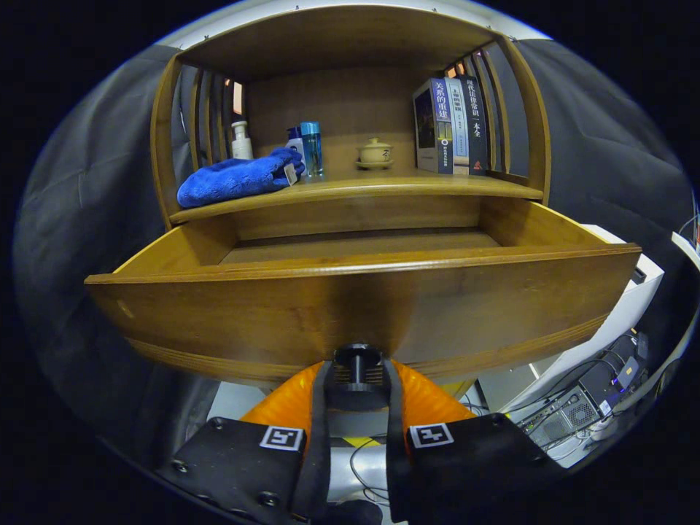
The countertop at (395, 188) sits 26 cm from the camera.
From where the picture was taken, the pump bottle at (240, 140) is about 43 cm away.
Looking through the camera, the drawer at (359, 313) is about 13 cm away.
Between the blue bottle at (311, 147) and pixel (176, 332), the more distant from the lens is the blue bottle at (311, 147).
